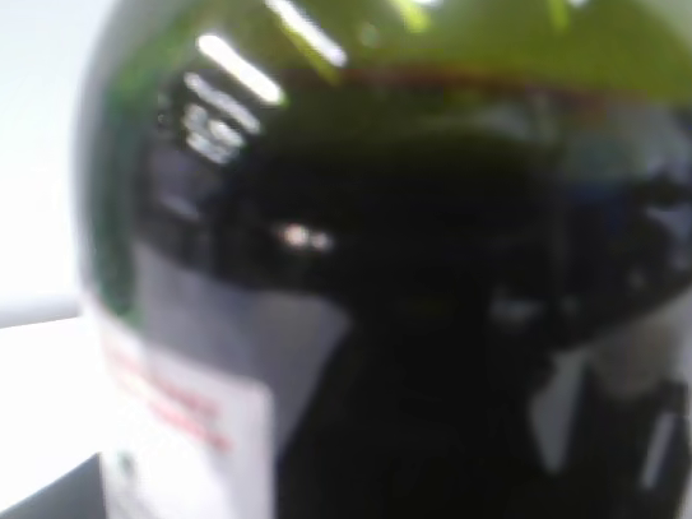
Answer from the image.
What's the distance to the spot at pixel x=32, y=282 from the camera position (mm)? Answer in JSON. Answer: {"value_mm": 278}
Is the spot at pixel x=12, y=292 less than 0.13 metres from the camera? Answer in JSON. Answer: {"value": false}
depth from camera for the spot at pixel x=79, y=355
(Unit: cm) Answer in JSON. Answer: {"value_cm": 26.2}
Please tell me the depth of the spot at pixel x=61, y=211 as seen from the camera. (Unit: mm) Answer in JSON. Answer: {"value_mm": 268}
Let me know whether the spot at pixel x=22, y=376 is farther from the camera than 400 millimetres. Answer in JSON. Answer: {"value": false}
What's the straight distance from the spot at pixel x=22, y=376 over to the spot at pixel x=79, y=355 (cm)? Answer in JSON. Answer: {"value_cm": 2.2}
